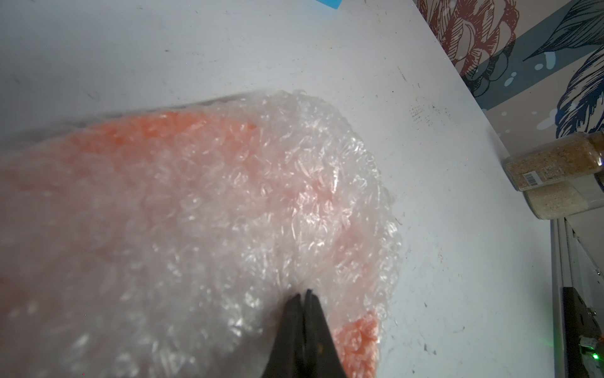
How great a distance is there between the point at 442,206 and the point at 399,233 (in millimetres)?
81

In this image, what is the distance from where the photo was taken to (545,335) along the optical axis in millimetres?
232

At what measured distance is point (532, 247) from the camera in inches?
11.70

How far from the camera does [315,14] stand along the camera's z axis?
0.203 m

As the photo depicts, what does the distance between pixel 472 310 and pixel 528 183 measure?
273mm

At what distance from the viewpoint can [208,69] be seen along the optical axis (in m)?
0.122

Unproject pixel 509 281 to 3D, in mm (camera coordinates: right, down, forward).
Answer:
(228, 97, 230)

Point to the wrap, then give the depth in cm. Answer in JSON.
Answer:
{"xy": [157, 133], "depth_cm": 9.2}

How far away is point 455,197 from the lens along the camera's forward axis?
0.232 meters

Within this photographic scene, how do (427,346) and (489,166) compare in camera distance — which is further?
(489,166)

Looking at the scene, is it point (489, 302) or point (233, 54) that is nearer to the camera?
point (233, 54)

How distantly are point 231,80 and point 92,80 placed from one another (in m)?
0.062

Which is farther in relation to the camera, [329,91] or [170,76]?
[329,91]

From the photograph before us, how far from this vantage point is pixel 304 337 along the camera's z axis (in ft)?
0.253

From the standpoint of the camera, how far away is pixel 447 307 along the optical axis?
6.54 inches

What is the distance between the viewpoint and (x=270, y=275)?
0.318 feet

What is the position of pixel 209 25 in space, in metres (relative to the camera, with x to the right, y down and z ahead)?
(-0.057, -0.095, 0.133)

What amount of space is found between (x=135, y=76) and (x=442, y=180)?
0.267 m
